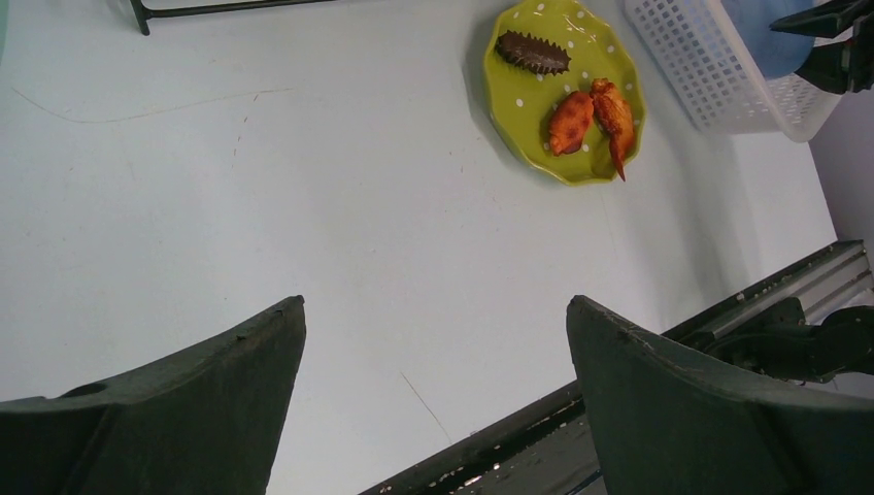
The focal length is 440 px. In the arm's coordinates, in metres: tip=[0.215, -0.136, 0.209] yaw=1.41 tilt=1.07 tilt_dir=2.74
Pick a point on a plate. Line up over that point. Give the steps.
Plate: pixel (560, 21)
Going straight down, the gripper lands at: (330, 311)
Error right in the image ≈ 0.218 m
Error up in the image ≈ 0.292 m
Image right, in the arm's axes = (cos(yaw), sin(yaw)) = (cos(1.41), sin(1.41)) = (0.160, 0.987)
Image up, in the arm's axes = (-sin(yaw), cos(yaw)) = (-0.987, 0.160)
Move = error right × image right + error up × image up = 0.218 × (0.160, 0.987) + 0.292 × (-0.987, 0.160) = (-0.253, 0.262) m
Target = tip + move = (0.215, -0.136) + (-0.253, 0.262) = (-0.038, 0.126) m
Distance to move = √((-0.253)² + 0.262²) = 0.364 m
Lined up before moving (within 0.02 m)? 0.364 ≥ 0.02, so no
